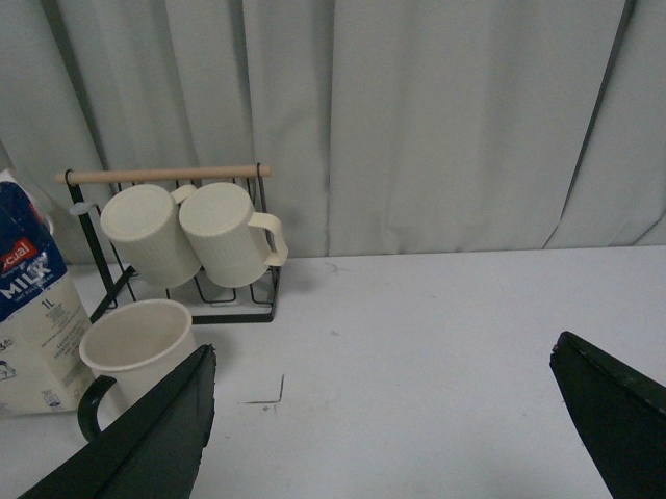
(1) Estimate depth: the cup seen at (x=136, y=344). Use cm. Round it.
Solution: around 42 centimetres
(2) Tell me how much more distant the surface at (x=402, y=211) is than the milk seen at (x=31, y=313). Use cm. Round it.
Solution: around 26 centimetres
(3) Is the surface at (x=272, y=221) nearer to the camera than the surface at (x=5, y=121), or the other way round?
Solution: the surface at (x=272, y=221)
